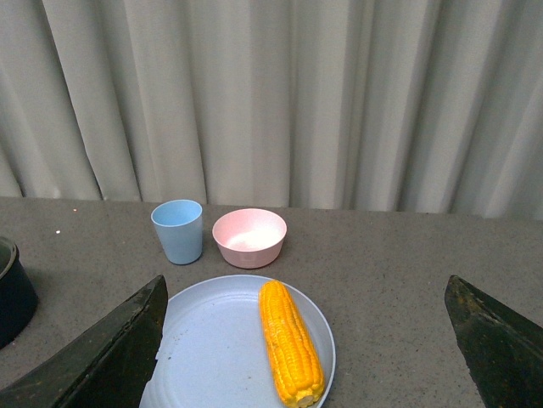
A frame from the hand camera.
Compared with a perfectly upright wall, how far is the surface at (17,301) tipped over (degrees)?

5

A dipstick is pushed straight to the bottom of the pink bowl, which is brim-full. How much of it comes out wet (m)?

0.044

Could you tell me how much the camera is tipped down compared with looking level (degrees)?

30

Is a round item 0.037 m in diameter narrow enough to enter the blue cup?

yes

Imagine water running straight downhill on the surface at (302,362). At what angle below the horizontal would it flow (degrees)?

4

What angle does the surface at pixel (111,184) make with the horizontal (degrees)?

79

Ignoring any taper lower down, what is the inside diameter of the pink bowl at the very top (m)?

0.112

